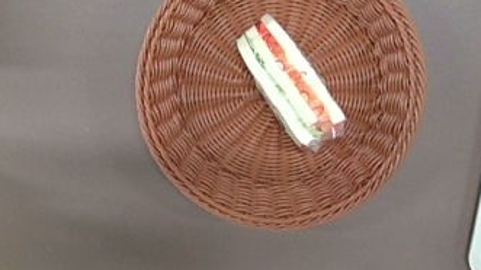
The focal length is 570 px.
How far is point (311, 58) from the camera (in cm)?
59.5
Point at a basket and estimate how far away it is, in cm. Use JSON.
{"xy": [220, 142], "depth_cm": 63.2}
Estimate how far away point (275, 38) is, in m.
0.564
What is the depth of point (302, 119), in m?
0.509
